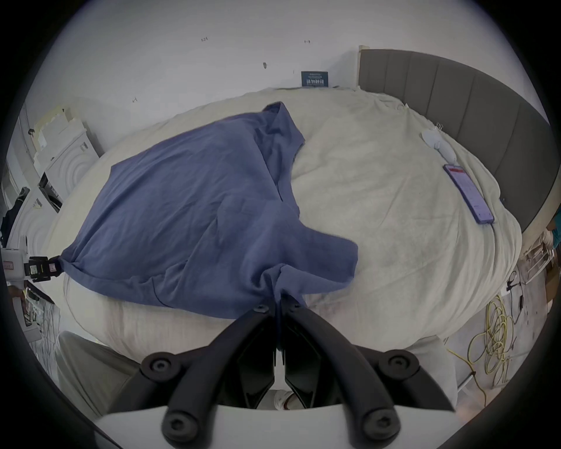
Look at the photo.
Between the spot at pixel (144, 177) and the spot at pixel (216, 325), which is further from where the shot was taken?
spot at pixel (144, 177)
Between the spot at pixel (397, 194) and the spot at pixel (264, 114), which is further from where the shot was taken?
spot at pixel (264, 114)
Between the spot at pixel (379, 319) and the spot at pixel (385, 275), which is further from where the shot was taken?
spot at pixel (385, 275)
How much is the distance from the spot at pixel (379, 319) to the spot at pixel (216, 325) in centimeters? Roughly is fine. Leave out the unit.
17
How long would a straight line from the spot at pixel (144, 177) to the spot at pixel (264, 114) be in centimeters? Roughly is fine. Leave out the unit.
31
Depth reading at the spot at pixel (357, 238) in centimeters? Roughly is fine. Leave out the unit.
18
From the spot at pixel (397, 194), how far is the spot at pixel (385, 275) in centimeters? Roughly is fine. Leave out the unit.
13
